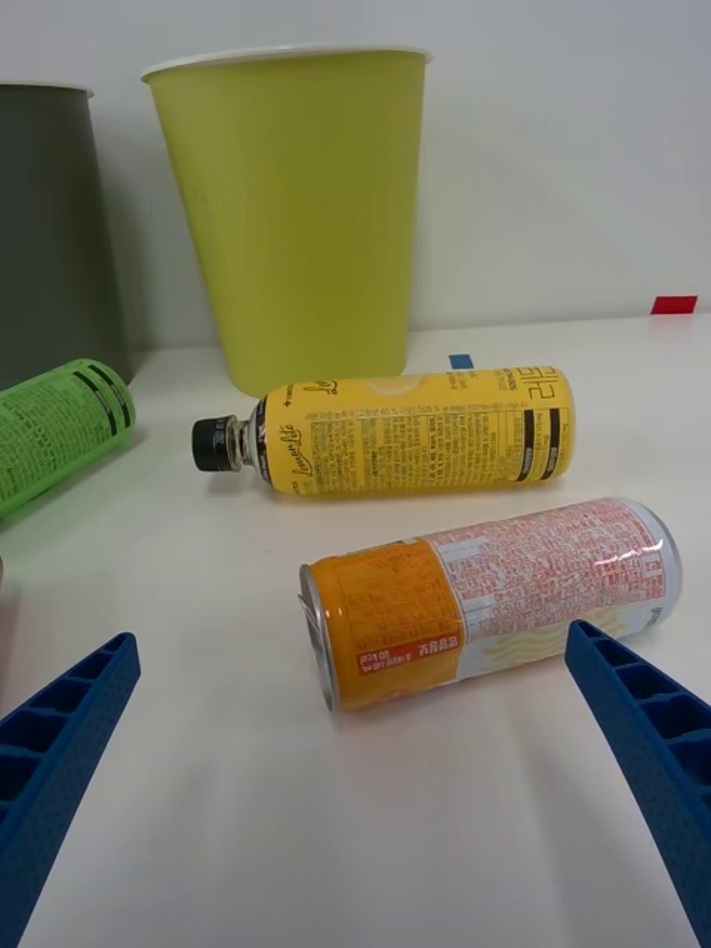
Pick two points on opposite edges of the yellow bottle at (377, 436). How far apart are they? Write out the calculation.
Actual span ≈ 20.5 cm
Opposite edges: (192, 452), (573, 421)
Span in pixels = √((573 - 192)² + (452 - 421)²) = 382 px
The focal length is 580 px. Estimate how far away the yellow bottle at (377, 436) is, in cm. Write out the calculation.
Distance from the camera = focal length × actual span / span in pixels = 580 × 20.5 / 382 = 31.1 cm
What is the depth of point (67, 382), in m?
0.364
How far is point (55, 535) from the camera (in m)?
0.324
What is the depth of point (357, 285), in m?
0.429
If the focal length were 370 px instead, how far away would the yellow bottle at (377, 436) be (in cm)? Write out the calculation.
Distance from the camera = focal length × actual span / span in pixels = 370 × 20.5 / 382 = 19.9 cm
